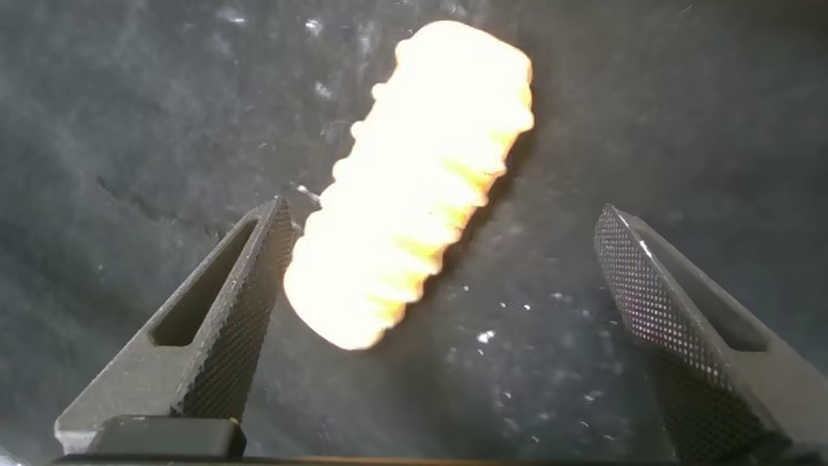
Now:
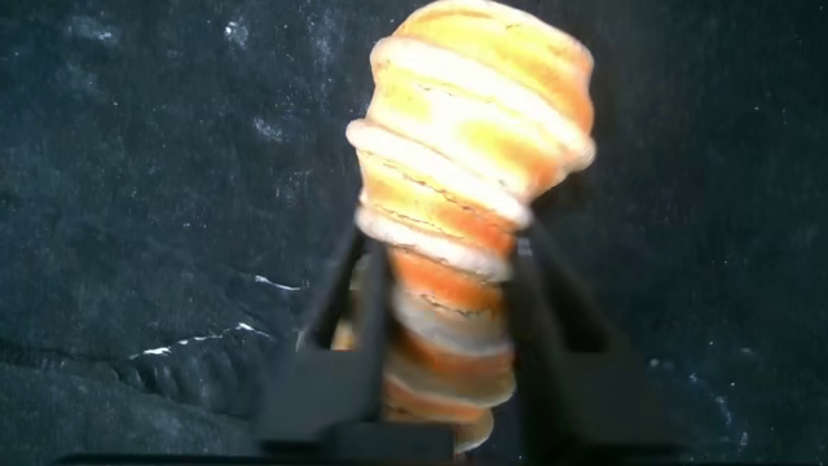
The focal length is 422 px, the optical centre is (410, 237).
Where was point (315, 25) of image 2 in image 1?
[363, 28]
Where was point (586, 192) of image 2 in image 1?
[521, 161]
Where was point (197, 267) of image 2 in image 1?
[264, 173]
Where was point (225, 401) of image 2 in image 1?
hidden
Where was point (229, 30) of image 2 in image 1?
[311, 25]
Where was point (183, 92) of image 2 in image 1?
[276, 60]
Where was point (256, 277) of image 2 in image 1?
[299, 186]
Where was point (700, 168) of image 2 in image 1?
[603, 156]
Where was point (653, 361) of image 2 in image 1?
[557, 293]
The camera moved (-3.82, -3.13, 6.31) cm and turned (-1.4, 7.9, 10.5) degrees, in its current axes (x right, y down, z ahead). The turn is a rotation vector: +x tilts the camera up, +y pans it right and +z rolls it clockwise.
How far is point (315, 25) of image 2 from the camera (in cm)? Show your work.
Match in image 1: (363, 28)
Lens distortion: small
Corrected for the turn = (363, 28) rotated by (1.4, -7.9, -10.5) degrees = (262, 26)
Shift in x = 262 - 315 = -53 px
Pixels from centre = 262 - 410 = -148 px
Depth = (focal length * move right - pixels from centre * move ahead) / shift = (422 * (-3.82) - (-148) * 6.31) / (-53) = (-1612.04 - (-933.88)) / (-53) = -678.16 / (-53) = 12.8 cm
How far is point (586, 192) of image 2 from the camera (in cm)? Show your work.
Match in image 1: (521, 161)
Lens distortion: small
Corrected for the turn = (521, 161) rotated by (1.4, -7.9, -10.5) degrees = (445, 139)
Shift in x = 445 - 586 = -141 px
Pixels from centre = 445 - 410 = 35 px
Depth = (focal length * move right - pixels from centre * move ahead) / shift = (422 * (-3.82) - 35 * 6.31) / (-141) = (-1612.04 - 220.85) / (-141) = -1832.89 / (-141) = 13.0 cm
